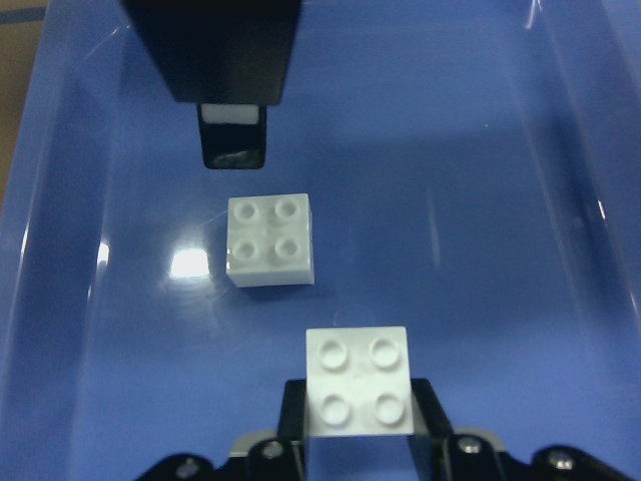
Input: Which is closer to the camera if you compare the held white block at (357, 376) and the blue tray at (482, 200)?
Output: the held white block
Input: how far away is the loose white block at (269, 237) from the camera in this shot
Output: 176 mm
Input: Is the loose white block at (269, 237) more than 72 mm wide, edge to edge?
Output: no
